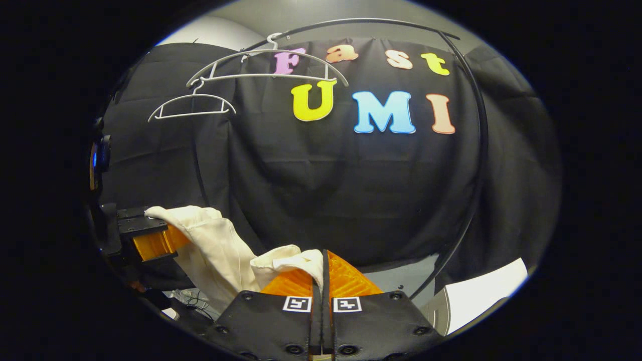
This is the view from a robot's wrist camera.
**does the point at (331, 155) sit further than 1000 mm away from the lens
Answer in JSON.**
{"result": false}

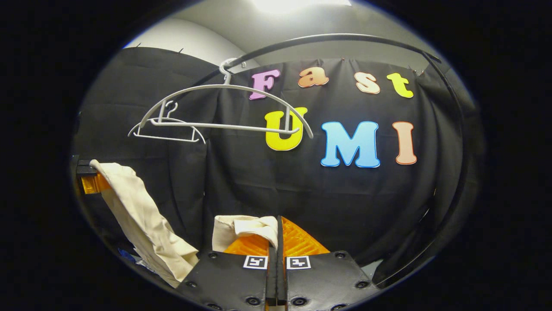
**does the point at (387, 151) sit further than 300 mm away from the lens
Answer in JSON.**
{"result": true}

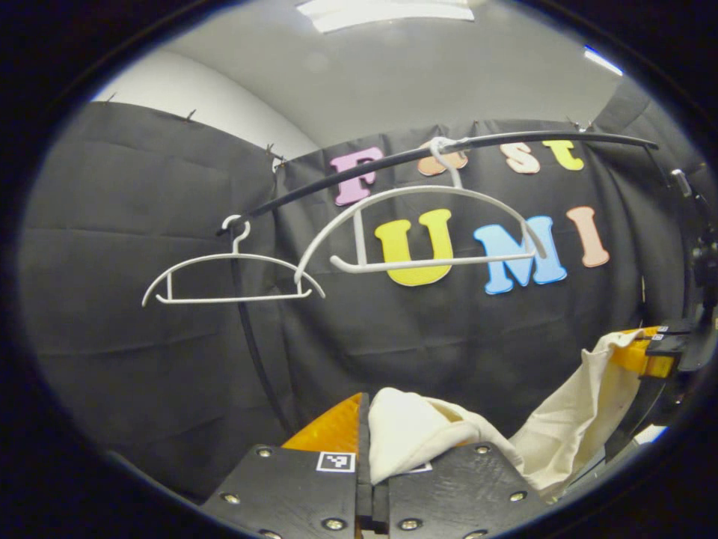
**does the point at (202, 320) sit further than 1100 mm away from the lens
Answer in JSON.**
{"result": false}

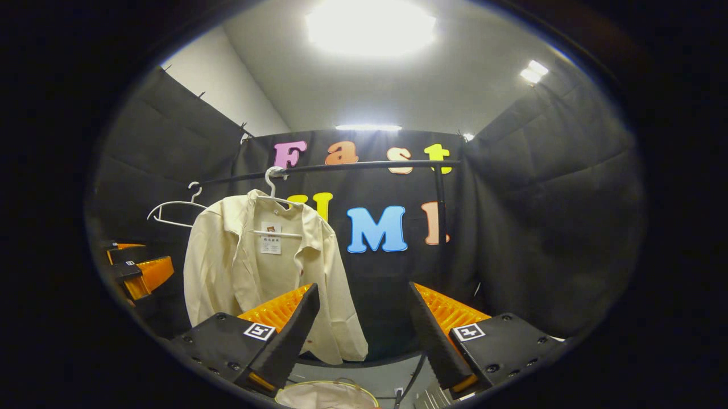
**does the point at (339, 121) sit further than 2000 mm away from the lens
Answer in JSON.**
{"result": true}

